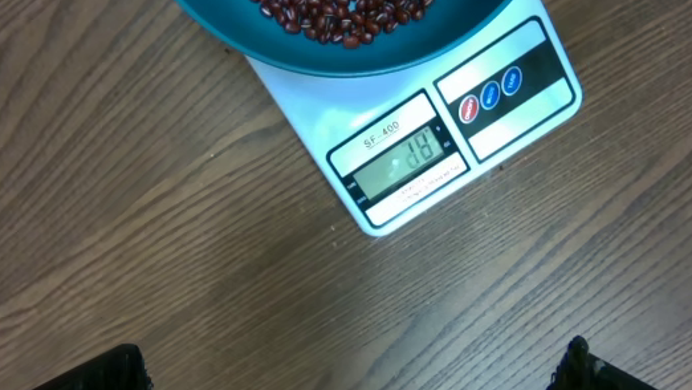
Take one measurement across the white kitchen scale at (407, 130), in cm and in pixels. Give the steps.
Actual span ≈ 15.2 cm
Opposite edges: (310, 152), (542, 4)
Span in the image = sqrt((542 - 310)^2 + (152 - 4)^2) = 275 px
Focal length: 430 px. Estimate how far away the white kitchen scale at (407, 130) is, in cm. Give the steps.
Depth = focal length * actual span / span in the image = 430 * 15.2 / 275 = 23.8 cm
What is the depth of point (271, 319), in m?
0.29
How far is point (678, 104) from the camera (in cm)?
26.8
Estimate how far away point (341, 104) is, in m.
0.24
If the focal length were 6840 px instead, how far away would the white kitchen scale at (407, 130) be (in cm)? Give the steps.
Depth = focal length * actual span / span in the image = 6840 * 15.2 / 275 = 378.1 cm
